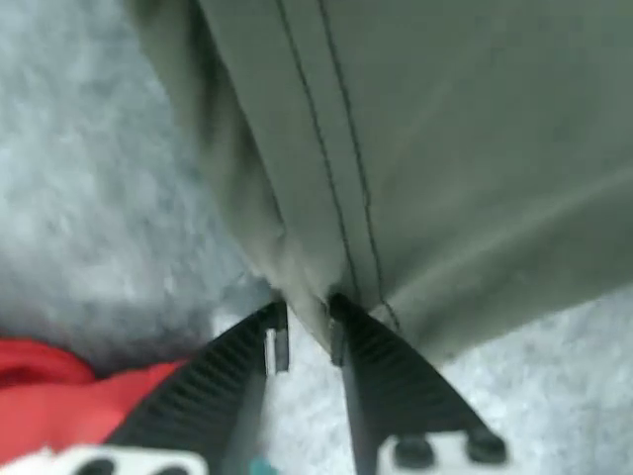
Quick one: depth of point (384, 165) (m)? 0.103 m.
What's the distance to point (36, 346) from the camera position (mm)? Looks like 104 mm.
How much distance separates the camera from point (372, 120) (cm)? Around 9.7 cm.
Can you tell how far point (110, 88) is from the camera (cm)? I'd say 8.2 cm.
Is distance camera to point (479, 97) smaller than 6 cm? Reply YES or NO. NO
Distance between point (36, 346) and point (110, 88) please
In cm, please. Roughly 6.4 cm.
